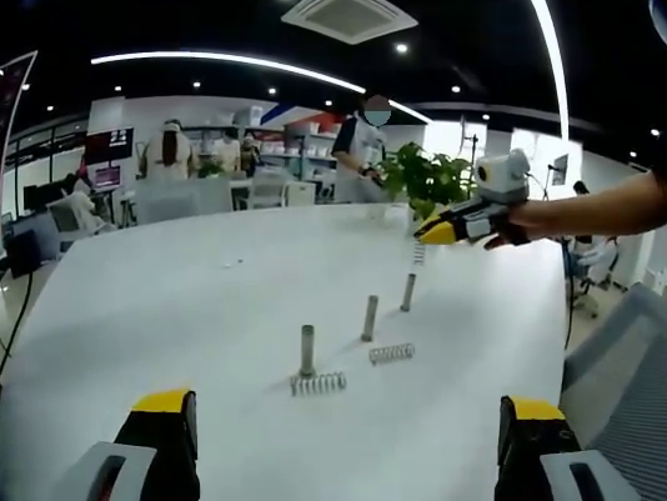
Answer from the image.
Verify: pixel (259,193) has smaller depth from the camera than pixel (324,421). no
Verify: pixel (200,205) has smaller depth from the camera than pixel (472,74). yes
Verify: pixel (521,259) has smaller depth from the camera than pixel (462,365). no
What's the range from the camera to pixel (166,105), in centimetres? 373.1 cm
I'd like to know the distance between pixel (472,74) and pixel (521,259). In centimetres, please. 423.7 cm
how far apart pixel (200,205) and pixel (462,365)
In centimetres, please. 112.9 cm
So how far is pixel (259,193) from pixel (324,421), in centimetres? 300.3 cm
